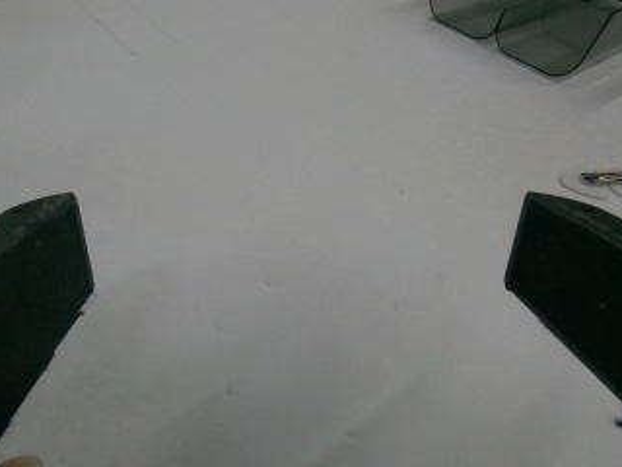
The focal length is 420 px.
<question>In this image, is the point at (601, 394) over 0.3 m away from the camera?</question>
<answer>no</answer>
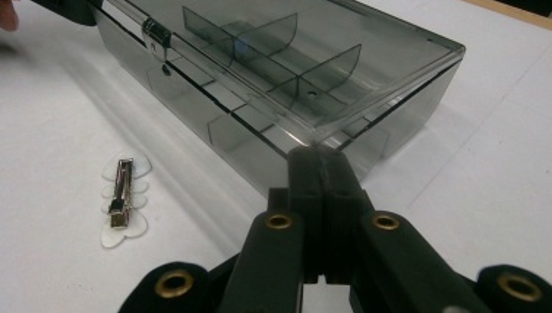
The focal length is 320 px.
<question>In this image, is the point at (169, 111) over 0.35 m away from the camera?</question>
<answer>no</answer>
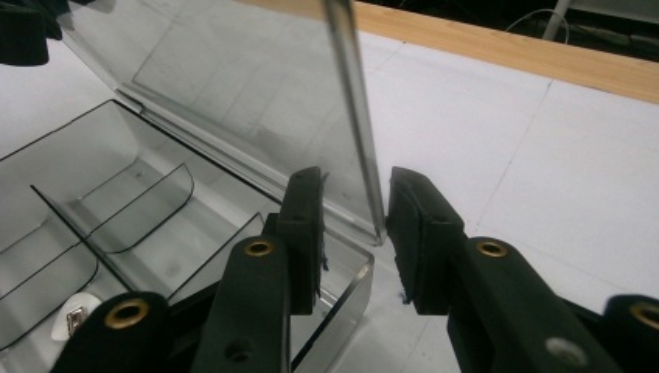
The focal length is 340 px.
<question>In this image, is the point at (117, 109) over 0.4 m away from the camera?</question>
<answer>no</answer>
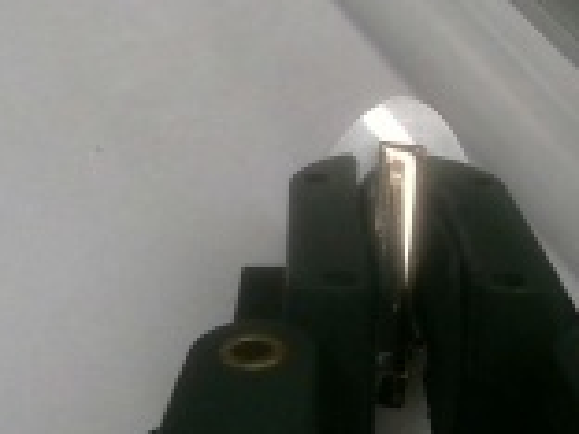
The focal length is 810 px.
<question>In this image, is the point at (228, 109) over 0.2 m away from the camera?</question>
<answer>no</answer>
